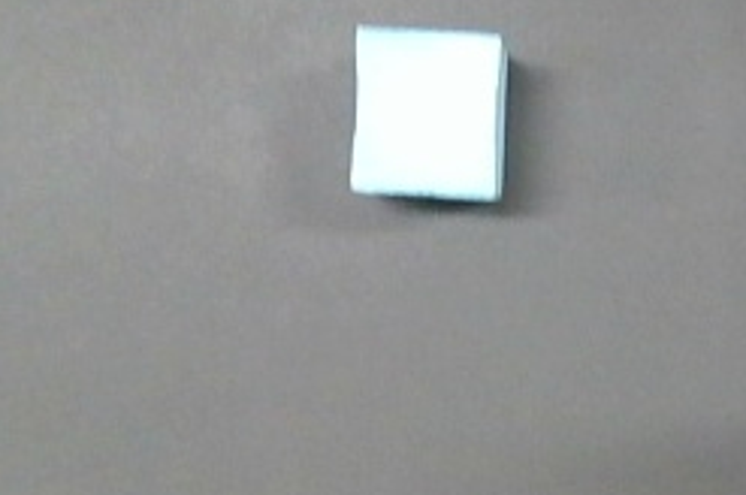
check: width of the pale blue block < 0.025m? Answer yes or no.
Answer: no
